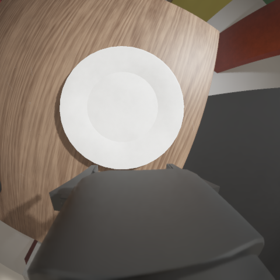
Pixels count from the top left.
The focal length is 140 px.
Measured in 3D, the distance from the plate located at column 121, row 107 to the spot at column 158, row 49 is 15 centimeters.
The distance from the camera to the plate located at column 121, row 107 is 25 centimeters.
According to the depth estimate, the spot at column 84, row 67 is 22 centimeters from the camera.
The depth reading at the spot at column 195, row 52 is 26 centimeters.
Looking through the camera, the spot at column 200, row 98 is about 28 centimeters away.
